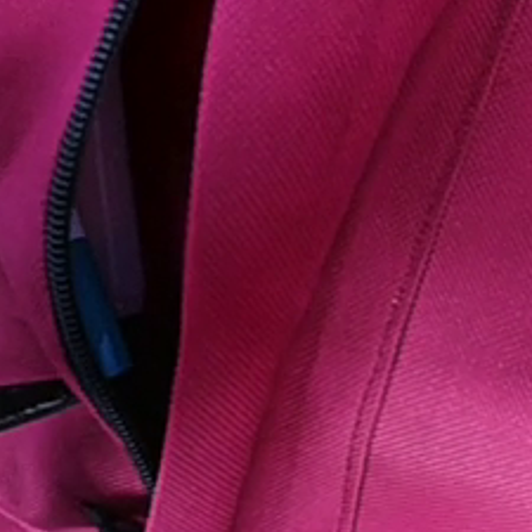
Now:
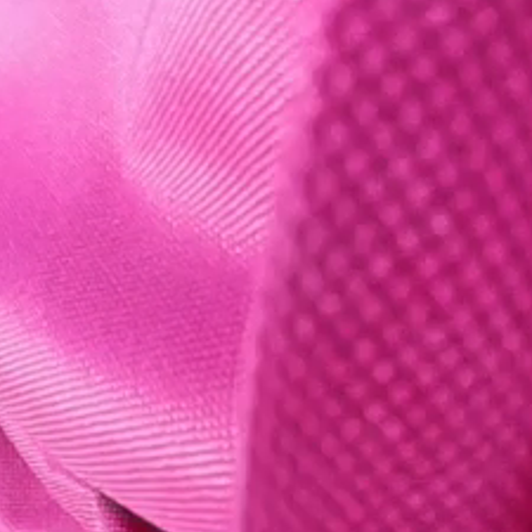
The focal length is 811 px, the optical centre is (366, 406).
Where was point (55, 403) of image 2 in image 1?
out of view
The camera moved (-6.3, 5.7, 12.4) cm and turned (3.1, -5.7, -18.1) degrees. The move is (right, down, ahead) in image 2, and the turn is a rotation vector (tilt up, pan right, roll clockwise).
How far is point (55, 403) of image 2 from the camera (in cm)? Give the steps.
In image 1: out of view, so can't triangulate
Depth by eye ≈ 11.5 cm
